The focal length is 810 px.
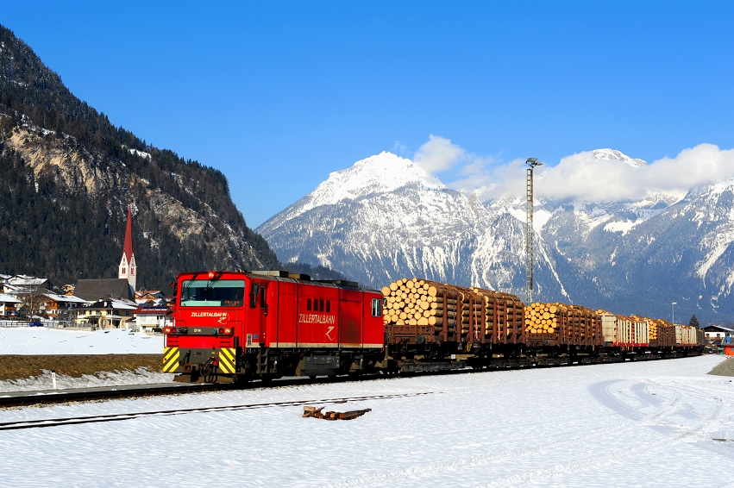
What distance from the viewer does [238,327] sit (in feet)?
82.8

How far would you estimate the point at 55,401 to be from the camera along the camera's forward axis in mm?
20688

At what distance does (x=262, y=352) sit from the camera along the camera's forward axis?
26359 mm

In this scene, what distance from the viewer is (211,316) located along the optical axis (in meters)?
25.7

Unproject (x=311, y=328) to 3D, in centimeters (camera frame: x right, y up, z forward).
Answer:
(-199, -306, 2938)

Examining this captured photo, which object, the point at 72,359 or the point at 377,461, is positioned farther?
the point at 72,359

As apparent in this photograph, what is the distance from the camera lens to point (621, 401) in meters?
25.4

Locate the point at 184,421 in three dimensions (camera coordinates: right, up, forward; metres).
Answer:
(-4.03, -3.90, 17.95)

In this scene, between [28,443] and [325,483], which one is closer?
[325,483]

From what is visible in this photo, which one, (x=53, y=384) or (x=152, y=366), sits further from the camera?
(x=152, y=366)

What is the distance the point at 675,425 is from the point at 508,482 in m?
8.70

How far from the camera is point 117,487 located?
1120cm

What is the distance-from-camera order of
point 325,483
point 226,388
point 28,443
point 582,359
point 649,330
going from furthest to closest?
point 649,330
point 582,359
point 226,388
point 28,443
point 325,483

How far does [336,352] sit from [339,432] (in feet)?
46.2

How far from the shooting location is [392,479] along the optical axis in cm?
1214

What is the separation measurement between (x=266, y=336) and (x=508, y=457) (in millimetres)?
13573

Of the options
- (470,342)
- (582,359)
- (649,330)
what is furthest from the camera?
(649,330)

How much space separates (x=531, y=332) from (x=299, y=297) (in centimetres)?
2584

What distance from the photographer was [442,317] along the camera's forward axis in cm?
3634

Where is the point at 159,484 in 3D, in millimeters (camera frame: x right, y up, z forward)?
(-2907, -3386, 11445)

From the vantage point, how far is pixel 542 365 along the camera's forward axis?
164ft

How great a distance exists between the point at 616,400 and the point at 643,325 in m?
49.0

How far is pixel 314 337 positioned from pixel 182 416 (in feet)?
36.9
